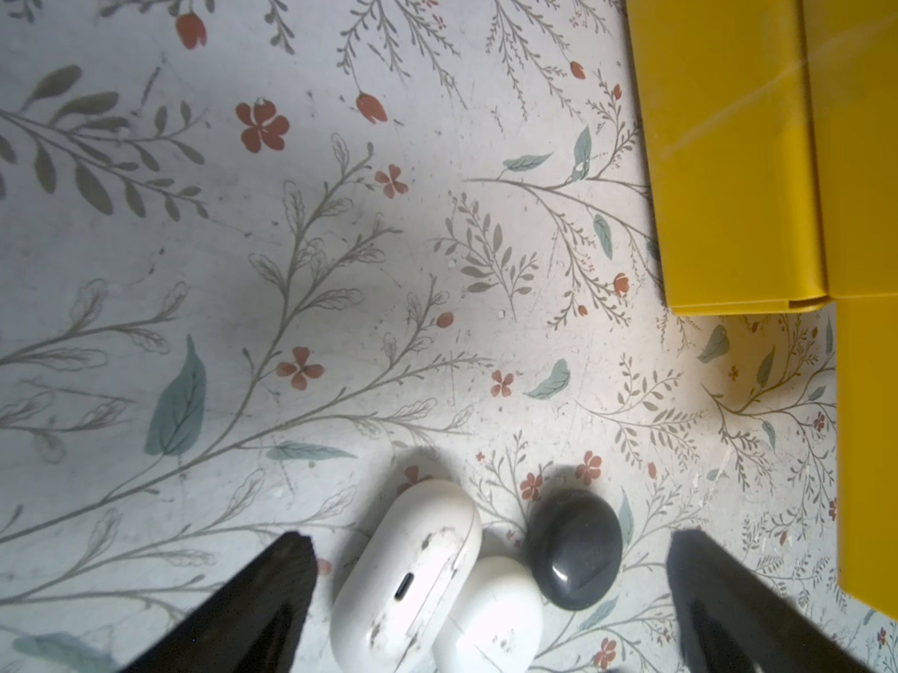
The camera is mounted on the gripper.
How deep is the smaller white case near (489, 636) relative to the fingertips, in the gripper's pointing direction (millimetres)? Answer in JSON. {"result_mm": 20}
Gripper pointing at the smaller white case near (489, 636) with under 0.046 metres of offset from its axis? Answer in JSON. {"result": false}
